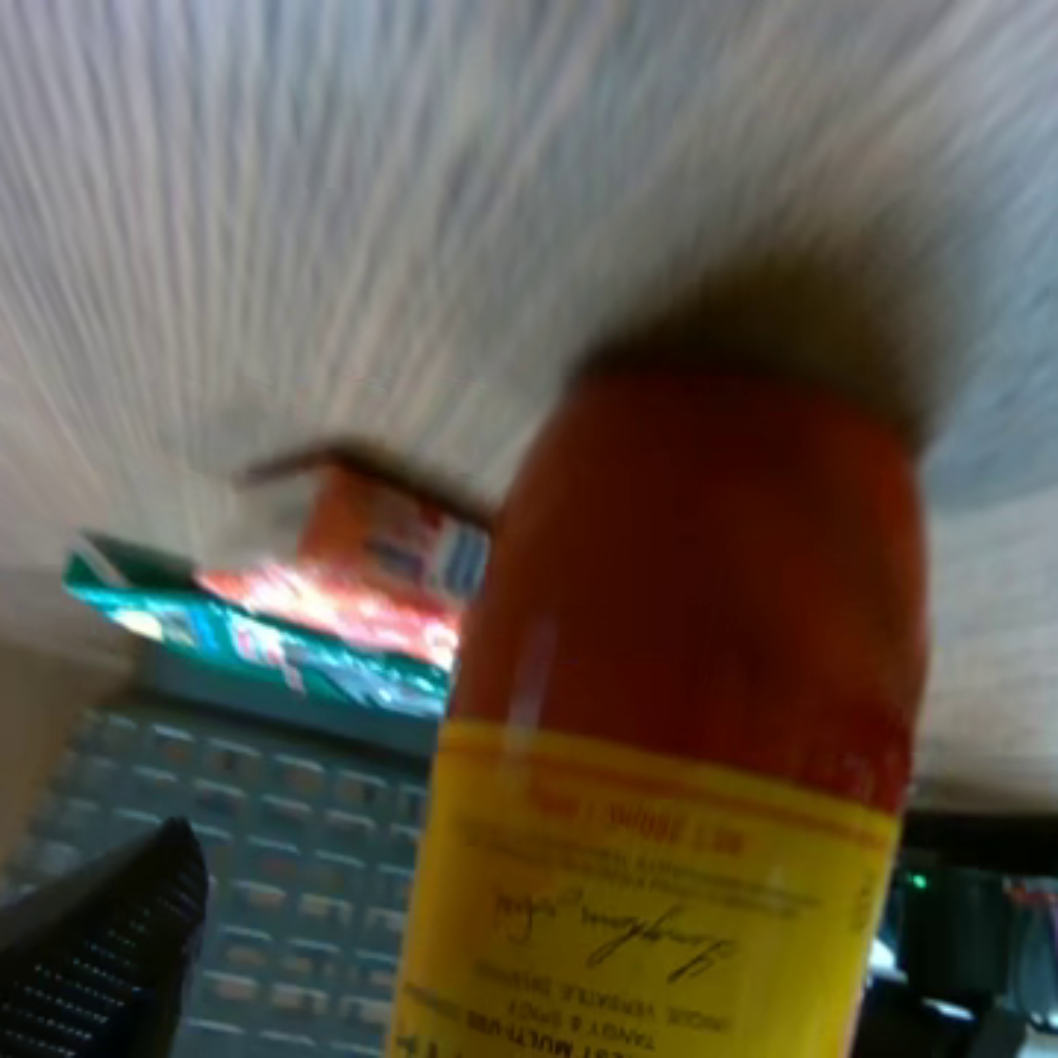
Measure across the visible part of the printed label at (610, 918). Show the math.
Real size ≈ 5.3 cm
Edges: (417, 885), (866, 962)
Size in the image = √((866 - 417)² + (962 - 885)²) = 456 px
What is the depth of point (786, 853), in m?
0.100
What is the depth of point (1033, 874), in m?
0.468
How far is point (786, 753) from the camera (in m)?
0.101
